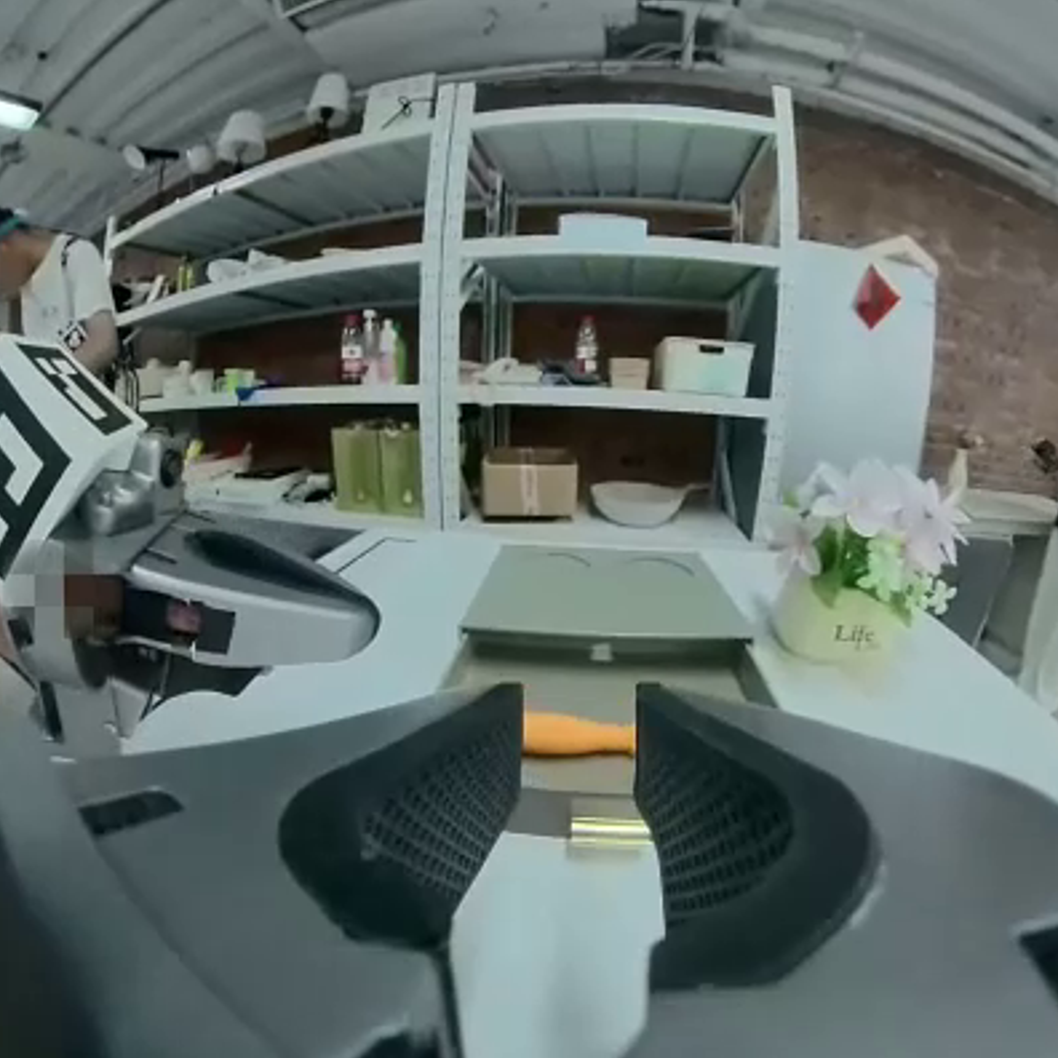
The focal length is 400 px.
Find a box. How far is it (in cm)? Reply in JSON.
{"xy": [535, 484], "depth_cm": 117.0}
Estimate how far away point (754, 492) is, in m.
1.166
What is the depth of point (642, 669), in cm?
32.2
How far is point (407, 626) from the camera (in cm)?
37.5
